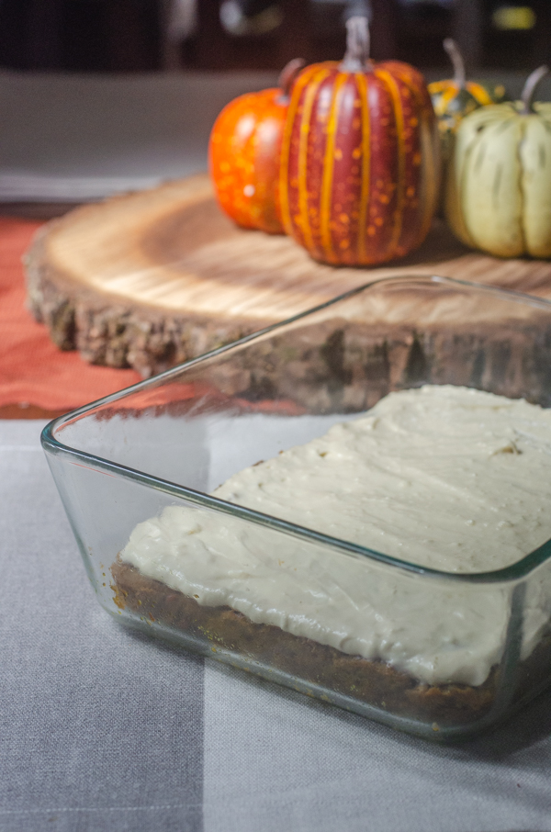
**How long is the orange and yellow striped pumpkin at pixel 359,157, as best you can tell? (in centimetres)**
14.9 centimetres.

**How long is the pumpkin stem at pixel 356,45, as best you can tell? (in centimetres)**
3.5 centimetres.

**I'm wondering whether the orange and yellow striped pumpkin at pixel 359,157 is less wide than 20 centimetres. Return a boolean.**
True

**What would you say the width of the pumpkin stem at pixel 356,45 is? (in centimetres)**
1.4 centimetres.

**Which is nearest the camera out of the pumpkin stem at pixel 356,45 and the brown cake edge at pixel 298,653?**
The brown cake edge.

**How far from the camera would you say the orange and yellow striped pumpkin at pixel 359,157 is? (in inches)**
31.2 inches.

